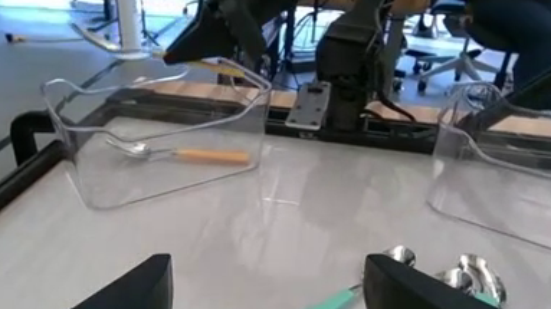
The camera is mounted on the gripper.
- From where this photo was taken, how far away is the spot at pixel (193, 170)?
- It's roughly 0.586 m from the lens.
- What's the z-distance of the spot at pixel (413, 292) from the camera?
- Approximately 0.084 m.
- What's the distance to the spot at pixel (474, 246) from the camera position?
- I'd say 0.489 m.
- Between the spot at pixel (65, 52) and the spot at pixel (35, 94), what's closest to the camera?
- The closer one is the spot at pixel (35, 94).
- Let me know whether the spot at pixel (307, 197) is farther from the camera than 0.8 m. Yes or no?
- no
